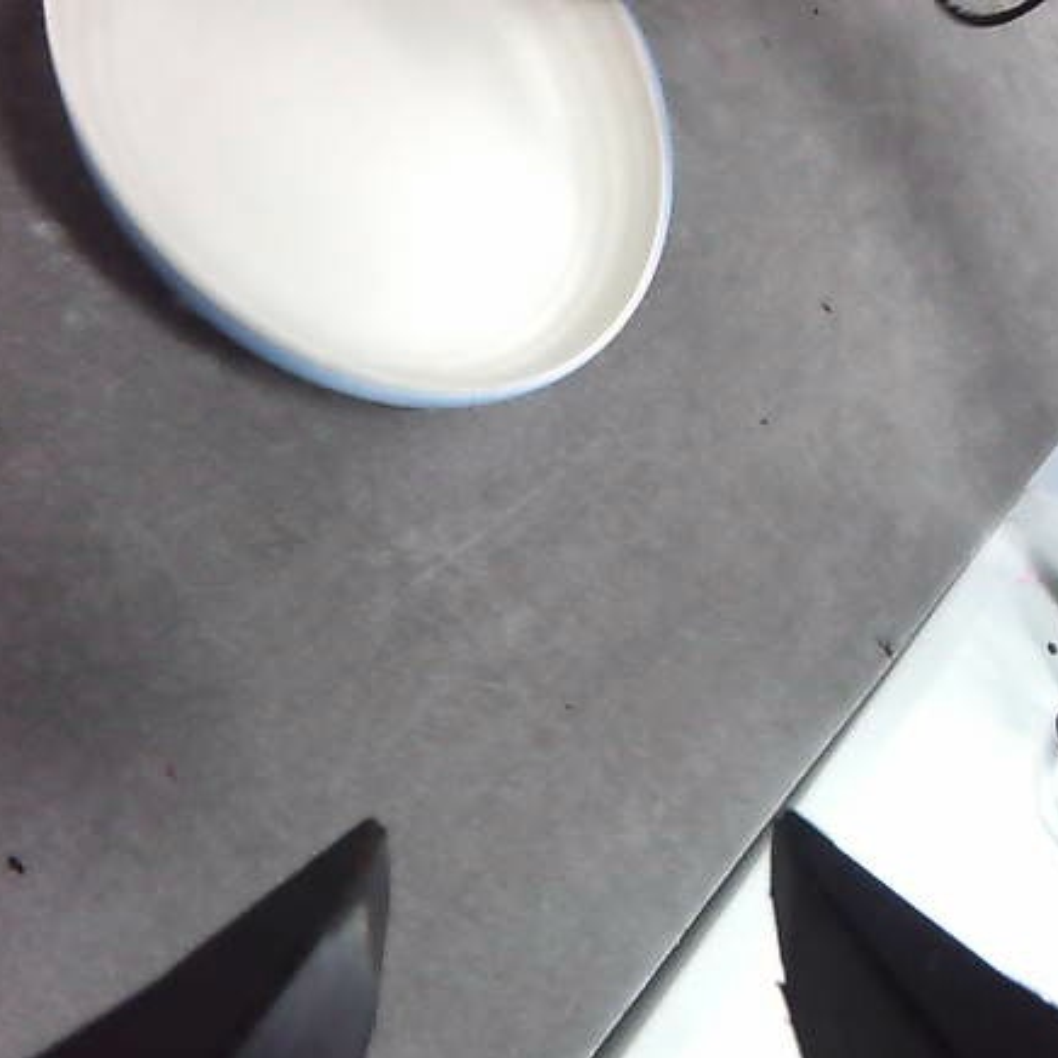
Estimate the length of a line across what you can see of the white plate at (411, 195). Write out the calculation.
Actual size ≈ 20.1 cm
Opposite edges: (112, 203), (668, 203)
Apparent size = 668 - 112 = 556 px
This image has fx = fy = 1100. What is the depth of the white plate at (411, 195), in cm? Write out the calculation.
Depth = focal length × actual size / apparent size = 1100 × 20.1 / 556 = 39.8 cm
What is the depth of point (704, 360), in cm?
45.7
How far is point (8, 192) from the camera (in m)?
0.334
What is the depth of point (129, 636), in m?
0.309
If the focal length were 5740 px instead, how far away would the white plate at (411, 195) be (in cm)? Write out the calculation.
Depth = focal length × actual size / apparent size = 5740 × 20.1 / 556 = 207.5 cm
